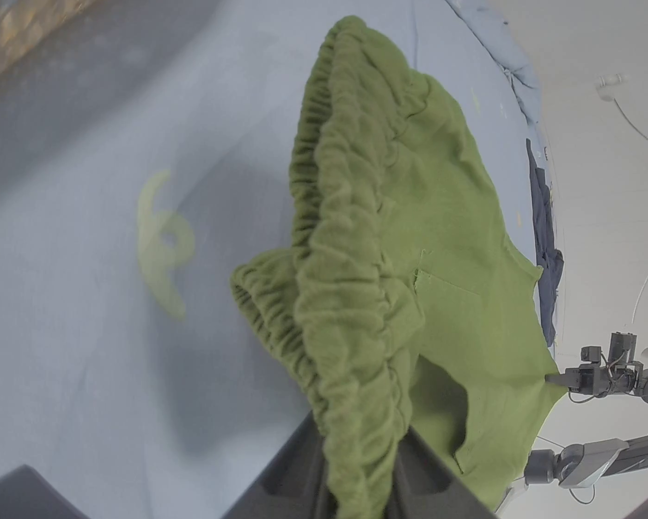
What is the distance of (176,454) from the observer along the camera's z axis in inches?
2.87

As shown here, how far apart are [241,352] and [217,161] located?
0.266 ft

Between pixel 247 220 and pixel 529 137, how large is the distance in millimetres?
962

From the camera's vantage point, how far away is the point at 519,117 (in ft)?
1.750

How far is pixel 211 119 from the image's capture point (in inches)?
3.71

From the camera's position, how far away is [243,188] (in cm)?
10.2

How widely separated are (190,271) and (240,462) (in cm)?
8.9

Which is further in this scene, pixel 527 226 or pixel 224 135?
pixel 527 226

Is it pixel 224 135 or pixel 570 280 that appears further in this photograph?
pixel 570 280

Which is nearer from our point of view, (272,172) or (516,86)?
(272,172)

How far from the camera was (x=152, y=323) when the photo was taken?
78 mm

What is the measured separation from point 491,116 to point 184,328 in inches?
19.90

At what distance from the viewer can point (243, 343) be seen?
0.096 meters

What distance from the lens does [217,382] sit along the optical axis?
88 mm

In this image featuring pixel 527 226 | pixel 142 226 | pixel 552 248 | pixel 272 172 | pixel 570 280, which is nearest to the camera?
pixel 142 226

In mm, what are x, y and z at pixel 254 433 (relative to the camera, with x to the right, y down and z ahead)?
(-34, 79, 93)

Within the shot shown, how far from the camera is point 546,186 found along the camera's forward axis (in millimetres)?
550

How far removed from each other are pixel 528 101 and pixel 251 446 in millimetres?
1094

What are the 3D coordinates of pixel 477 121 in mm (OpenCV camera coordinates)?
(210, -202, 273)

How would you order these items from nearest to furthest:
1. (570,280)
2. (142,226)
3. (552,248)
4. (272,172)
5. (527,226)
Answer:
1. (142,226)
2. (272,172)
3. (527,226)
4. (552,248)
5. (570,280)

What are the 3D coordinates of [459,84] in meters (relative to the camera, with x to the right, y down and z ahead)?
(0.175, -0.246, 0.255)

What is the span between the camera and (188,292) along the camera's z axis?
8.7cm
